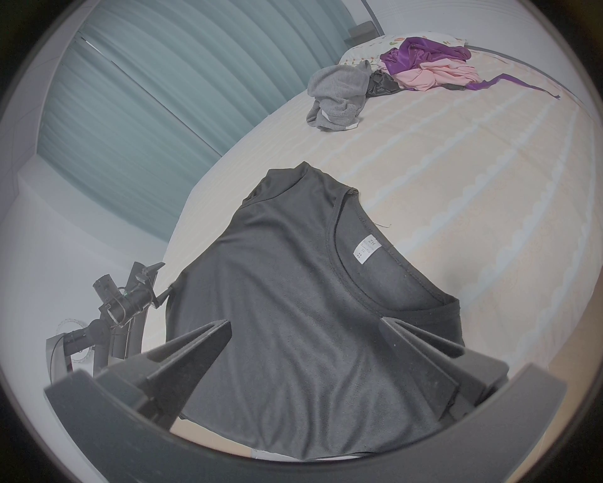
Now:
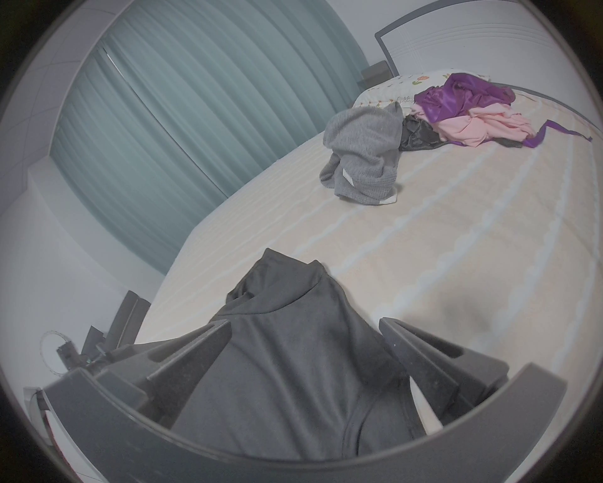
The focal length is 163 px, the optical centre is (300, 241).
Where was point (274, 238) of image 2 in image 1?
[274, 164]
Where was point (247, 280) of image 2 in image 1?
[256, 190]
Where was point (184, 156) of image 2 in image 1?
[177, 122]
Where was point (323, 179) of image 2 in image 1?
[309, 121]
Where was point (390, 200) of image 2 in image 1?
[352, 126]
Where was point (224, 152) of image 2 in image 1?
[216, 113]
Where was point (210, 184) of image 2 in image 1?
[205, 145]
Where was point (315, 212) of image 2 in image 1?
[303, 142]
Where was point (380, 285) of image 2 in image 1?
[341, 165]
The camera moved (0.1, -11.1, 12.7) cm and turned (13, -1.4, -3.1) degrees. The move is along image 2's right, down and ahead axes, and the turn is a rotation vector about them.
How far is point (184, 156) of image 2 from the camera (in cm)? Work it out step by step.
In image 1: (177, 122)
Lens distortion: too large to triangulate
Depth by eye: about 112.0 cm
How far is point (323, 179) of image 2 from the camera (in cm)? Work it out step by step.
In image 1: (309, 121)
Lens distortion: too large to triangulate
Depth by eye: about 36.5 cm
